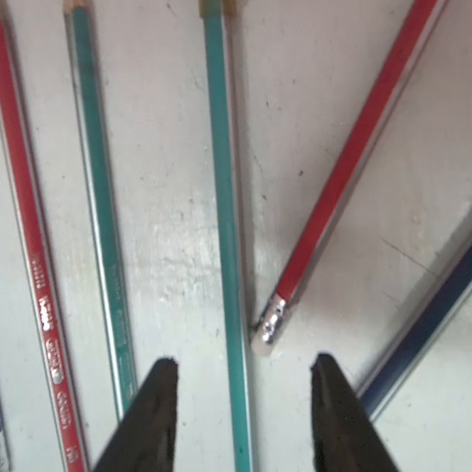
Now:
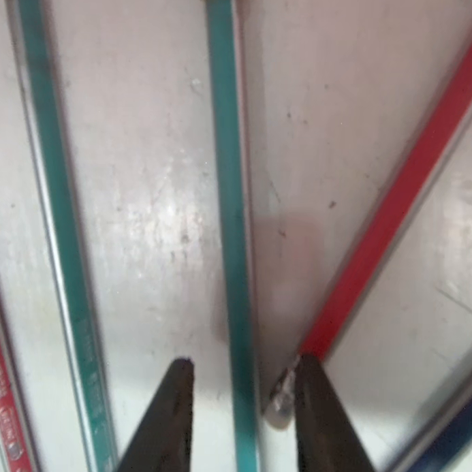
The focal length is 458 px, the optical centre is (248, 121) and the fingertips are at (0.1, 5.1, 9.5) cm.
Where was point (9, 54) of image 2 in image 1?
[66, 61]
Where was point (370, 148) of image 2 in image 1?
[327, 129]
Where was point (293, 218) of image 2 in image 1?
[272, 184]
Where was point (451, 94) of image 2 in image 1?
[380, 85]
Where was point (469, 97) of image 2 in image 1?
[391, 86]
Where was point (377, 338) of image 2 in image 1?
[338, 280]
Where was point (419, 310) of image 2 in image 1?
[371, 258]
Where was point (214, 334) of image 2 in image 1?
[212, 279]
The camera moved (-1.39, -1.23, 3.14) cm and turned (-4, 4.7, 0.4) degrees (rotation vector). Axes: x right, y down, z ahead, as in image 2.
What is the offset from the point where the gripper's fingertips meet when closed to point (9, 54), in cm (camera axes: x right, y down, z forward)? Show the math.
In image 1: (66, 61)
Lens distortion: small
Corrected for the turn = (66, 61) rotated by (4, -4.7, -0.4) degrees = (18, 27)
Parallax in y = 27 − 54 = -27 px
Pixels from centre = 27 − 121 = -94 px
Depth = (focal length × move down − pixels from centre × move ahead) / parallax = (458 × (-1.23) − (-94) × 3.14) / (-27) = (-563.34 − (-295.16)) / (-27) = -268.18 / (-27) = 9.9 cm
Right of the camera = (x − centre x) × depth / focal length = (9 − 248) × 9.9 / 458 = -5.2 cm
Down from the camera = (y − centre y) × depth / focal length = (54 − 121) × 9.9 / 458 = -1.4 cm
Offset = (right, down, depth) − fingertips = (-5.2, -1.4, 9.9) − (0.1, 5.1, 9.5) = (-5.3, -6.5, 0.4) cm
Is that point where the fingertips would close? no
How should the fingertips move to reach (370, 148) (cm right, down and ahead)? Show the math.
In image 1: (327, 129)
Lens distortion: small
Corrected for the turn = (327, 129) rotated by (4, -4.7, -0.4) degrees = (289, 97)
Parallax in x = 289 − 370 = -81 px
Pixels from centre = 289 − 248 = 41 px
Depth = (focal length × move right − pixels from centre × move ahead) / parallax = (458 × (-1.39) − 41 × 3.14) / (-81) = (-636.62 − 128.74) / (-81) = -765.36 / (-81) = 9.4 cm
Right of the camera = (x − centre x) × depth / focal length = (370 − 248) × 9.4 / 458 = 2.5 cm
Down from the camera = (y − centre y) × depth / focal length = (148 − 121) × 9.4 / 458 = 0.6 cm
Offset = (right, down, depth) − fingertips = (2.5, 0.6, 9.4) − (0.1, 5.1, 9.5) = (2.4, -4.5, -0.1) cm
Is that point where the fingertips would close? no
